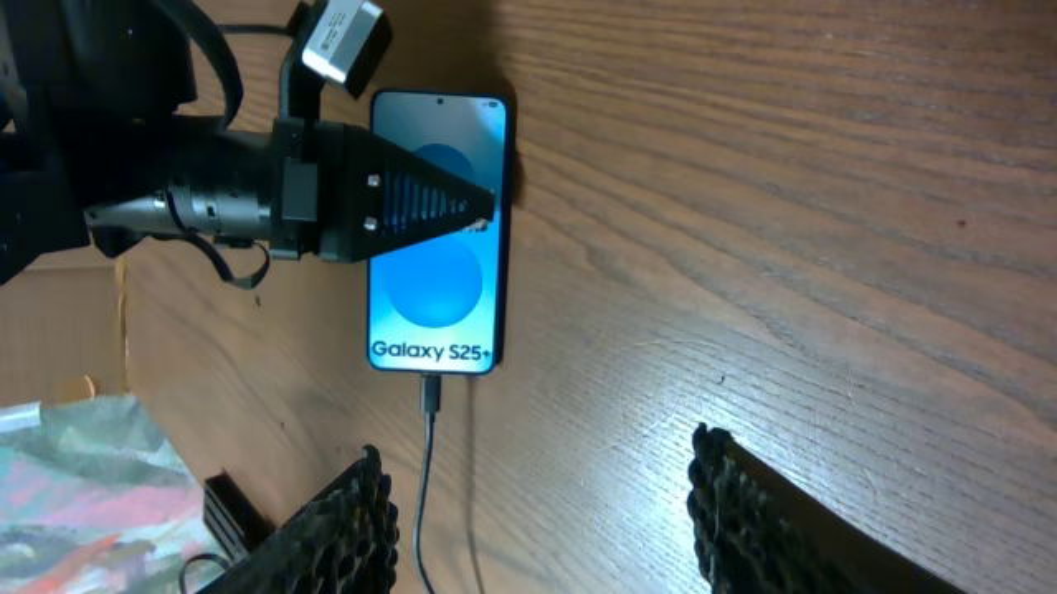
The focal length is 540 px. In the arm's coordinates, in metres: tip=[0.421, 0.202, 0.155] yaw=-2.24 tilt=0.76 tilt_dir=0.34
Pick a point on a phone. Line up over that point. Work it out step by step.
Phone: pixel (438, 279)
Where the gripper would land: (770, 364)
Gap right in the picture ≈ -0.167 m
Gap up in the picture ≈ 0.032 m
Picture right, in the arm's axes = (cos(yaw), sin(yaw)) = (cos(-2.24), sin(-2.24)) = (-0.620, -0.784)
Picture up, in the arm's axes = (-sin(yaw), cos(yaw)) = (0.784, -0.620)
Move = gap right * picture right + gap up * picture up = -0.167 * (-0.620, -0.784) + 0.032 * (0.784, -0.620) = (0.129, 0.111) m
New position = tip + move = (0.421, 0.202) + (0.129, 0.111) = (0.550, 0.313) m
Distance to move = sqrt(0.129^2 + 0.111^2) = 0.170 m
Lined up already (within 0.02 m)? 0.170 >= 0.02, so no
